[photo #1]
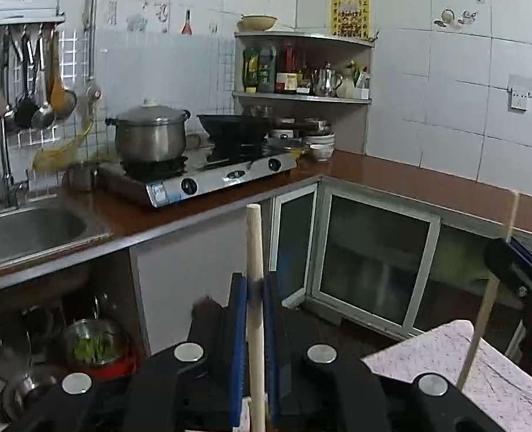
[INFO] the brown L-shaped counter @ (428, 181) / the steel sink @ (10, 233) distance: 1.65 m.
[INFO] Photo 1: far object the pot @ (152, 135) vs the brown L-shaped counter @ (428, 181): The brown L-shaped counter.
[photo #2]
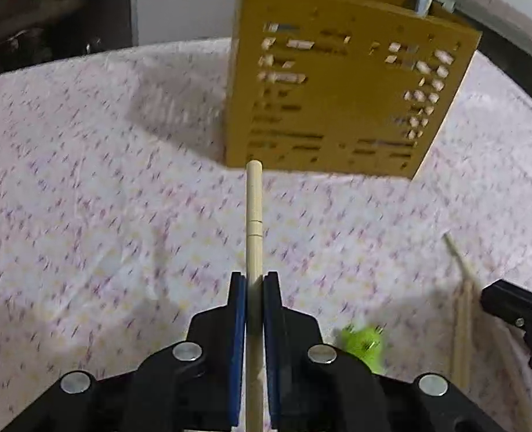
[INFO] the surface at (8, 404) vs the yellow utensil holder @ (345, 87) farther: The yellow utensil holder @ (345, 87).
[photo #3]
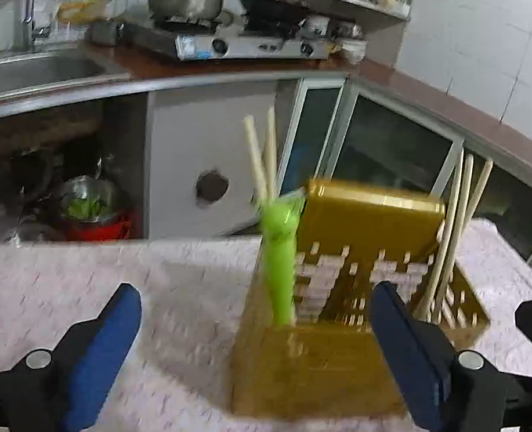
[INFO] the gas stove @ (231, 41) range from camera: 0.98 m.
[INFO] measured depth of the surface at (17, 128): 0.67 m.
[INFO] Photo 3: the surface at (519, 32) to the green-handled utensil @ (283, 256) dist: 1.84 m.
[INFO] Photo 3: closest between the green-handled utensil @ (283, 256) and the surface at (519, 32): The green-handled utensil @ (283, 256).
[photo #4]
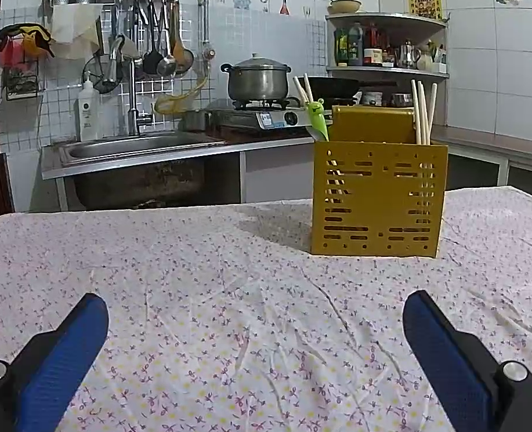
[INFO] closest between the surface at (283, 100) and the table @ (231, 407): The table @ (231, 407).
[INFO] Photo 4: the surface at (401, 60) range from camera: 1.83 m.
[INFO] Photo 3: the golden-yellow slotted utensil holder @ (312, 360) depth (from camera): 0.20 m.
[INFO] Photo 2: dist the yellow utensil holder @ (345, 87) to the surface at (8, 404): 0.26 m.
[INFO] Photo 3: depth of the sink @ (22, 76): 0.72 m.
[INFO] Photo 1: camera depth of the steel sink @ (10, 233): 0.82 m.
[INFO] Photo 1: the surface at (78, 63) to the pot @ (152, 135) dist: 0.47 m.
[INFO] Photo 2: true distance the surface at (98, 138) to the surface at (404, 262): 0.23 m.
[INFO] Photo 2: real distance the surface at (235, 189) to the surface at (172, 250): 0.06 m.
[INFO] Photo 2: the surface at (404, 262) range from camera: 0.22 m.
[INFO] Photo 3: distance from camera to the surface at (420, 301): 0.26 m.
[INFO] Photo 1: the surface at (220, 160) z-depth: 1.31 m.
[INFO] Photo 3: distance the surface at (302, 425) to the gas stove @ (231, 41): 1.01 m.
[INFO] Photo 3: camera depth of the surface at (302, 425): 0.25 m.
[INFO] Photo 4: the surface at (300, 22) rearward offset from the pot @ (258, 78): 0.49 m.
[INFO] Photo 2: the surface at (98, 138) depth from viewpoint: 0.24 m.
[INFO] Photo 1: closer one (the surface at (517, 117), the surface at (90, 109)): The surface at (90, 109).
